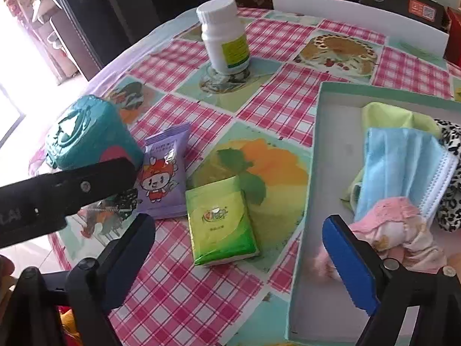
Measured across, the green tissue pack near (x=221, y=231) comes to 4.7 cm.
